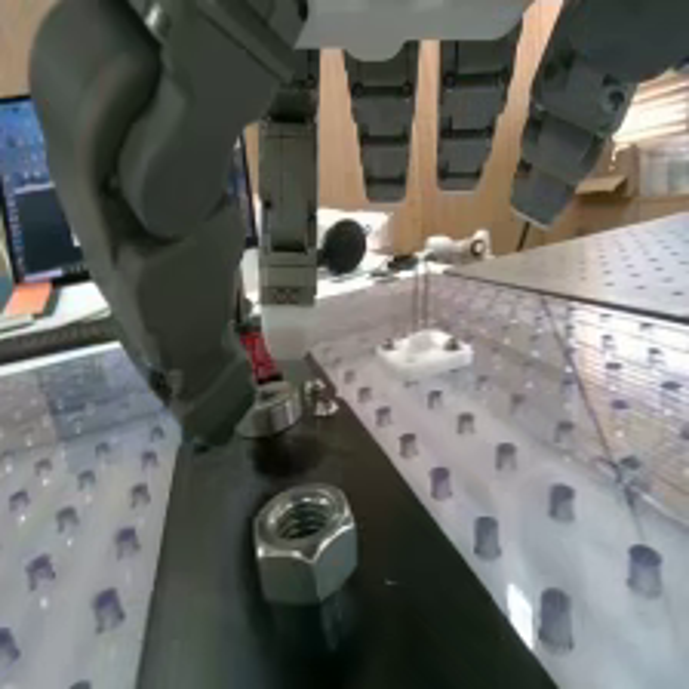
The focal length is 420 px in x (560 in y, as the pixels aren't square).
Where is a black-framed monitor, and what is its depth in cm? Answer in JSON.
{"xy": [41, 244], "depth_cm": 93.1}
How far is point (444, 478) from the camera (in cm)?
13.3
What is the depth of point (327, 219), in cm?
113.4
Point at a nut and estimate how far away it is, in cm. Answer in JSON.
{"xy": [296, 542], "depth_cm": 7.6}
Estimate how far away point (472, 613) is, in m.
0.081
